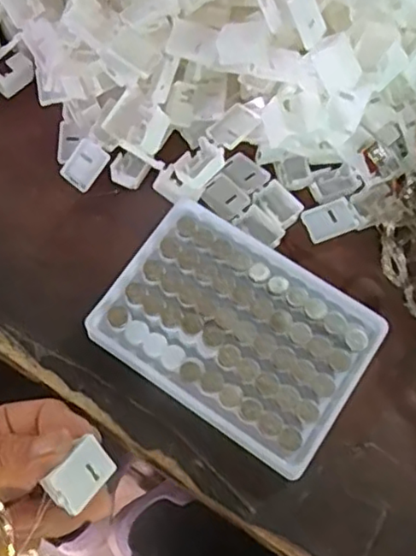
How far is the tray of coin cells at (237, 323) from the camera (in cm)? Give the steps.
Edges: (128, 264), (343, 407)
Physical size: about 13.8 cm
Size in the image = sqrt((343 - 128)^2 + (407 - 264)^2) = 258 px
Focal length: about 620 px
Depth = focal length * physical size / size in the image = 620 * 13.8 / 258 = 33.2 cm
